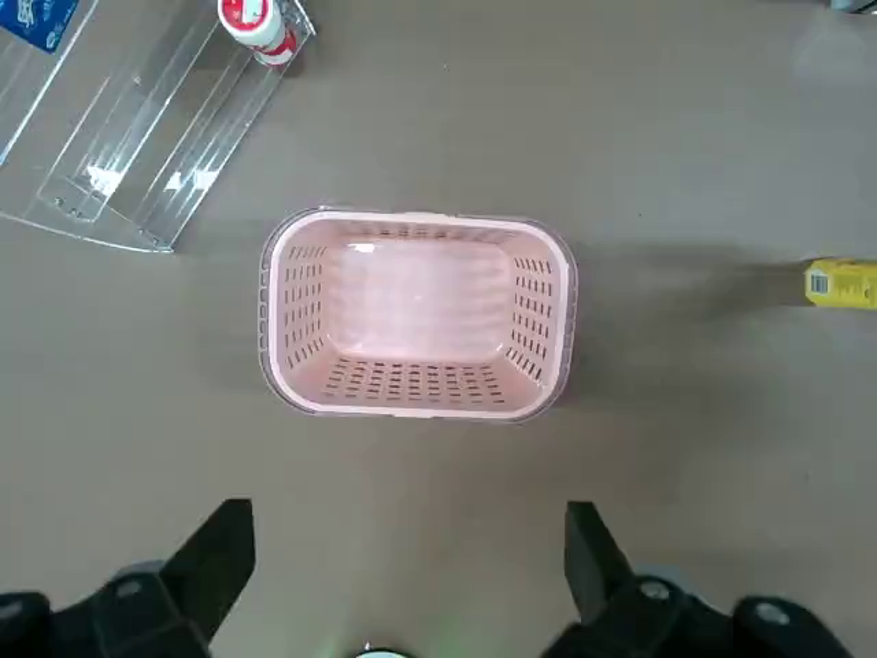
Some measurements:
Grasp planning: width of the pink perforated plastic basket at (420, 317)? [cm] 19.9 cm
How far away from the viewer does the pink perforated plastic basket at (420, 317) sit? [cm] Roughly 67.7 cm from the viewpoint.
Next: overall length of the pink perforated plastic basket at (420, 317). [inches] 11.9 in or so.
